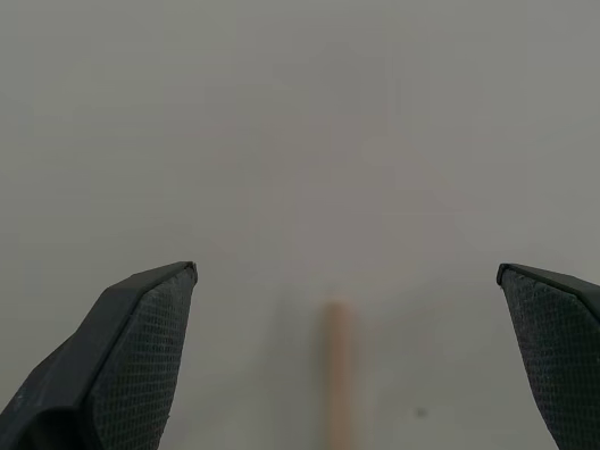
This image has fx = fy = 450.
Is the camera closer to the point at (x=501, y=272) than to the point at (x=560, y=398)? Nope.
Is the camera closer to the point at (x=122, y=394) than to the point at (x=522, y=335)? Yep.
how far is it the point at (x=501, y=272) to the point at (x=524, y=352)
Measure in millimetres. Digits only. 20
Give me the depth of the point at (x=126, y=296). Measure in millimetres. Digits only. 74
